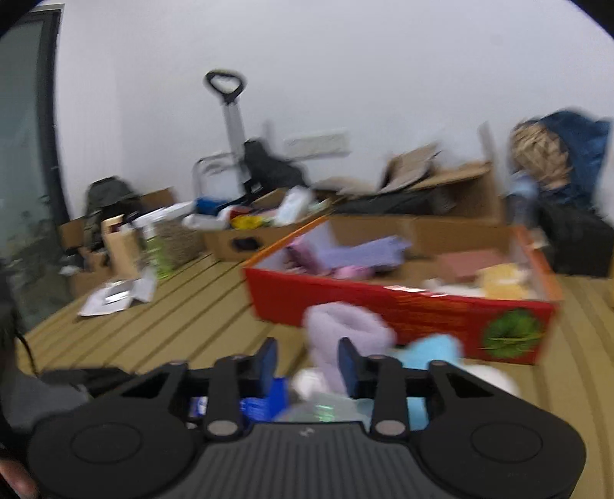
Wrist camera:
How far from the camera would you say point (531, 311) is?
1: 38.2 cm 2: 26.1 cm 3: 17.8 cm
3
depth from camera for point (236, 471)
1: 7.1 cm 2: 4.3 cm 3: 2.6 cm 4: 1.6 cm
2
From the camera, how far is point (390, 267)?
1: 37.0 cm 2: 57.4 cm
1
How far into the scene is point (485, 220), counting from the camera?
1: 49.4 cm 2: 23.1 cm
1
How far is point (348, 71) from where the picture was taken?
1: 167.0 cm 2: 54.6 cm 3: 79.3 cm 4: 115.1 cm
3
